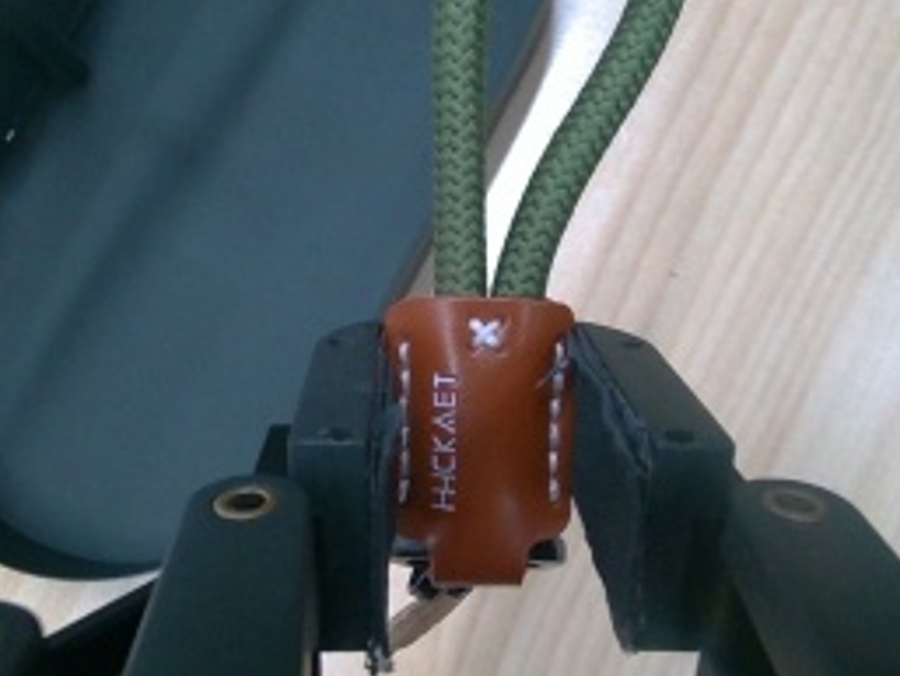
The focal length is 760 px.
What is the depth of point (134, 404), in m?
0.25
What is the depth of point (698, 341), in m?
0.24
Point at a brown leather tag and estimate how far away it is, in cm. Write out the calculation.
Location: (478, 348)
Endpoints: (479, 299), (479, 583)
Apparent span = 583 - 299 = 284 px
True span ≈ 3.6 cm
Distance from the camera = focal length · true span / apparent span = 760 · 3.6 / 284 = 9.6 cm
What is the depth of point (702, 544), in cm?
8.0
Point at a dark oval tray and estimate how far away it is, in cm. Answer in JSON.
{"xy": [159, 211], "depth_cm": 25.9}
